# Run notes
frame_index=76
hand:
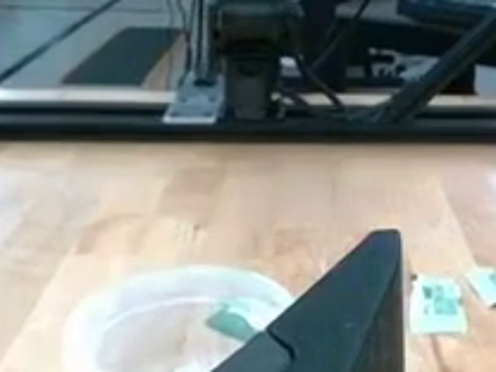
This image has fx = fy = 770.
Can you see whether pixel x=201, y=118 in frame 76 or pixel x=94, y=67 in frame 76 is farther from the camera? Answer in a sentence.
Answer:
For pixel x=201, y=118 in frame 76 versus pixel x=94, y=67 in frame 76, the deeper object is pixel x=94, y=67 in frame 76.
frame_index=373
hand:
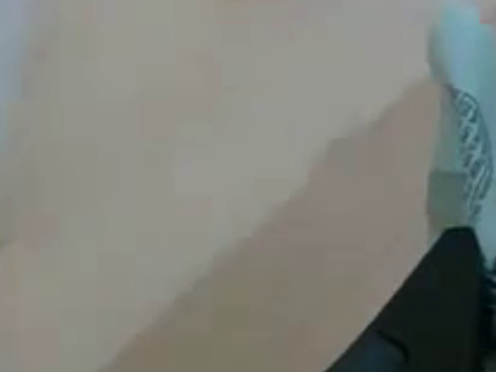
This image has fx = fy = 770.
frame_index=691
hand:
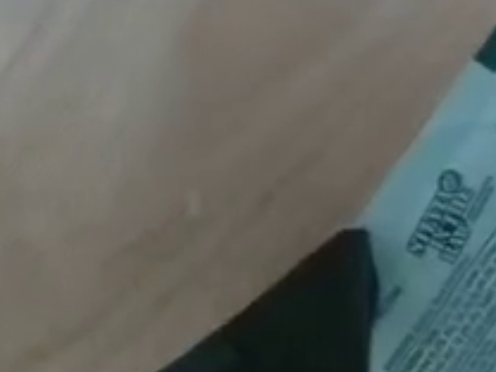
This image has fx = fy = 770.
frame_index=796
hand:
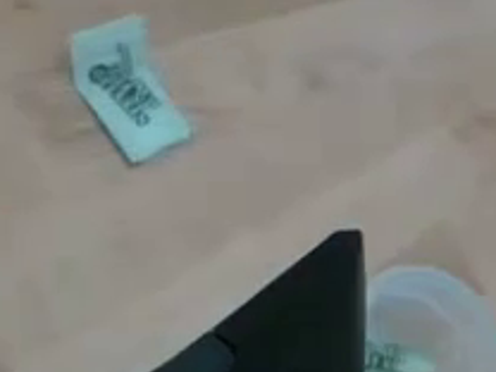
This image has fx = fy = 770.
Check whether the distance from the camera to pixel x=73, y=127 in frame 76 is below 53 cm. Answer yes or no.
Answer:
No
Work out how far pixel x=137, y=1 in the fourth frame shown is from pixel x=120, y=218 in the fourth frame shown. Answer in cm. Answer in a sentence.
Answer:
The Euclidean distance from pixel x=137, y=1 in the fourth frame shown to pixel x=120, y=218 in the fourth frame shown measures 10.6 cm.
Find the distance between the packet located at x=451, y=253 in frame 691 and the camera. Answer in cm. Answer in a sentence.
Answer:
From the lens, the packet located at x=451, y=253 in frame 691 is about 9.7 cm away.
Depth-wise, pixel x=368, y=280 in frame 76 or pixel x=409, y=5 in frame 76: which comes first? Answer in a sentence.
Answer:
Pixel x=368, y=280 in frame 76 and pixel x=409, y=5 in frame 76 differ in depth, and the closer of them is pixel x=368, y=280 in frame 76.
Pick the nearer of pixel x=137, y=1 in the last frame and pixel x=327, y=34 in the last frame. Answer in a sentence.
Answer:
Weighing pixel x=137, y=1 in the last frame against pixel x=327, y=34 in the last frame for camera distance, the nearer is pixel x=137, y=1 in the last frame.
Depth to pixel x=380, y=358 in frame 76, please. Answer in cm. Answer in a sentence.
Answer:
The camera sees pixel x=380, y=358 in frame 76 at a depth of 7.9 cm.
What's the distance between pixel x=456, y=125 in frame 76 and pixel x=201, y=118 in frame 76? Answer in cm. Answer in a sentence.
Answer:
Measured in 3D, the distance from pixel x=456, y=125 in frame 76 to pixel x=201, y=118 in frame 76 is 25.2 cm.
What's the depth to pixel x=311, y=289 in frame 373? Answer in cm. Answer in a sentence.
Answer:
Relative to the camera, pixel x=311, y=289 in frame 373 sits at a depth of 18.9 cm.
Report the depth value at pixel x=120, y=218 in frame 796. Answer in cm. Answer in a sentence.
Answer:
The z-distance from the camera to pixel x=120, y=218 in frame 796 is 31.2 cm.
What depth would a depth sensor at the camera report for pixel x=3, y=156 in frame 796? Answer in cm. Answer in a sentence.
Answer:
Looking through the camera, pixel x=3, y=156 in frame 796 is about 29.6 cm away.
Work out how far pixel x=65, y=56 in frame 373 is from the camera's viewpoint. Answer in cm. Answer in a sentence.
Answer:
In camera coordinates, pixel x=65, y=56 in frame 373 has a depth of 19.2 cm.
